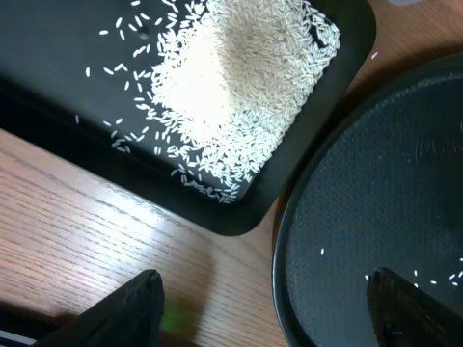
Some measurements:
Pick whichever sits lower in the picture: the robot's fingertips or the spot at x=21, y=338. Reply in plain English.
The spot at x=21, y=338 is lower in the picture.
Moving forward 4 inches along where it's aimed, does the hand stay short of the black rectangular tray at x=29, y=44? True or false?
True.
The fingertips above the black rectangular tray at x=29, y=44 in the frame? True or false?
False.
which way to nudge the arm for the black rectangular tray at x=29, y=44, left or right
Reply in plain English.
To grasp the black rectangular tray at x=29, y=44, the jaws have to slide left.
